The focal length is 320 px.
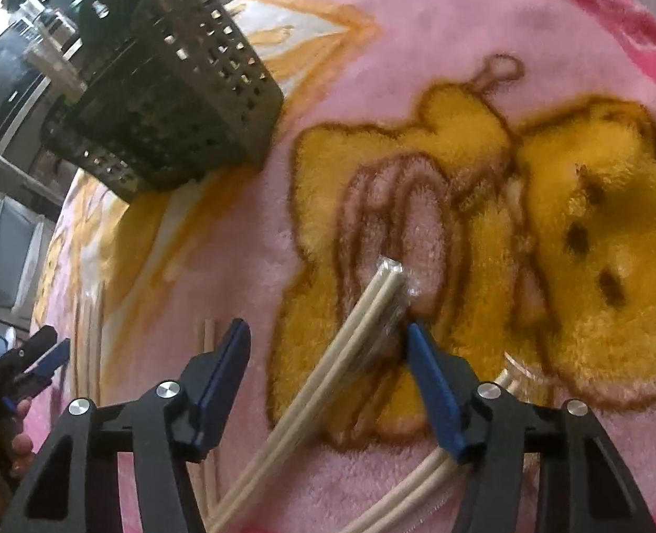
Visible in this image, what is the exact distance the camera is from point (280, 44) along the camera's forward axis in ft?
0.800

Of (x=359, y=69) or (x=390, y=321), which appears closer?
(x=390, y=321)

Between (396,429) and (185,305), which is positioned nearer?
(396,429)

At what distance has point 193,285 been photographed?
17.9 cm

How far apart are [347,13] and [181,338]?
0.289m

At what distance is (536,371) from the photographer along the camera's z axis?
9.1 cm

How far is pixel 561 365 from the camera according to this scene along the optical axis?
0.087m

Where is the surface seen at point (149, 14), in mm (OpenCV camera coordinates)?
(-84, -115, 97)

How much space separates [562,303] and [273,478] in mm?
137

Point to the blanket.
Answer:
[594, 86]

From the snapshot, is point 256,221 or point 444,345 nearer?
point 444,345

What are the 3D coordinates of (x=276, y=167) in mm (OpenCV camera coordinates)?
(-30, -58, 181)

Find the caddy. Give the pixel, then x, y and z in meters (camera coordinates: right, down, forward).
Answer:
(174, 97), at (-0.081, -0.088, 0.139)

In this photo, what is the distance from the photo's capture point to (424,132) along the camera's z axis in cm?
14.3

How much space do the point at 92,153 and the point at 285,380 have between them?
0.226 meters

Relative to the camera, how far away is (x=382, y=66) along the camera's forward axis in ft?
0.570

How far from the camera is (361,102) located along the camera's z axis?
17.0cm

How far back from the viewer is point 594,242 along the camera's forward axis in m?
0.092

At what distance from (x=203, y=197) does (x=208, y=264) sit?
0.175 feet
